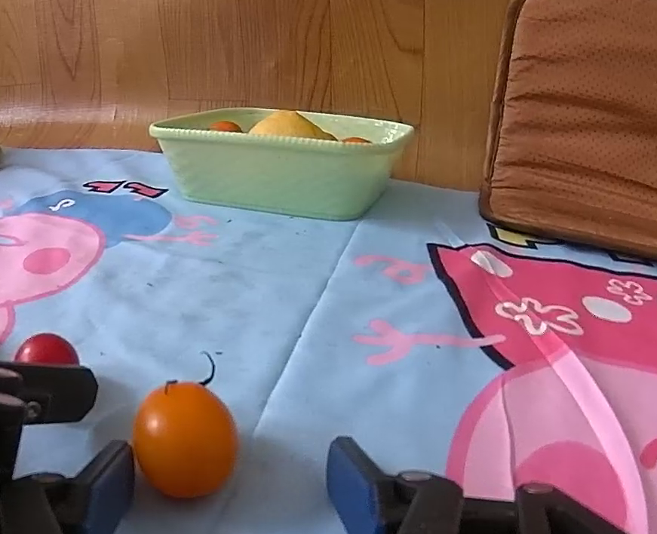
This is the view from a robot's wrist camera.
By how much does the camera's distance to pixel (572,357) exceed its distance to the orange tomato @ (185,440)? I need it in m. Just the number.
Answer: 0.077
Determine the distance from pixel (572,357) to the brown cushion @ (649,130). I need it in m. Just the number.
Answer: 0.349
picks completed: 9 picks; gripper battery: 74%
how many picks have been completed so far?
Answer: 9 picks have been completed so far.
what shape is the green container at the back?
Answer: rectangular with slanted sides
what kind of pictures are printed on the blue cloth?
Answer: it has pink cartoon characters printed on it.
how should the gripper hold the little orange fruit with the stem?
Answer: gently, so it doesn't get squashed
Could you check which is nearer to the camera, the brown cushion @ (649,130) or pixel (295,228)?
Answer: pixel (295,228)
